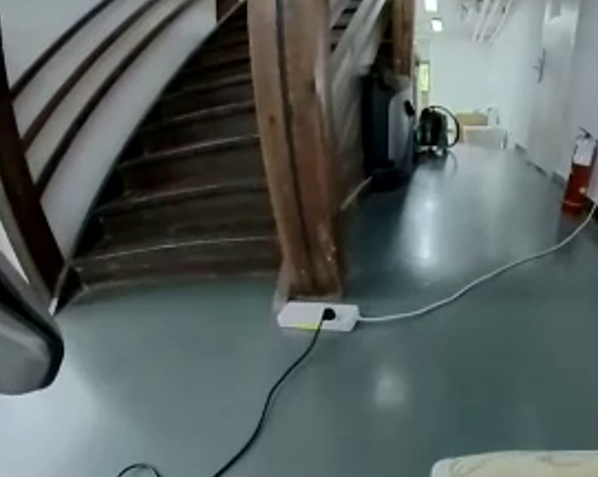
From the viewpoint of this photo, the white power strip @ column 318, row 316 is 952 mm away.
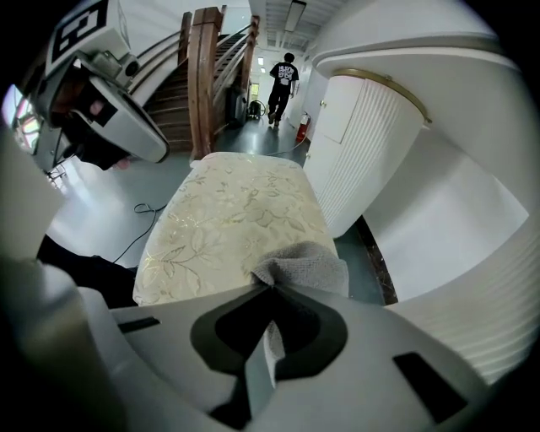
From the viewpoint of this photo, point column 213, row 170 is 214 mm away.
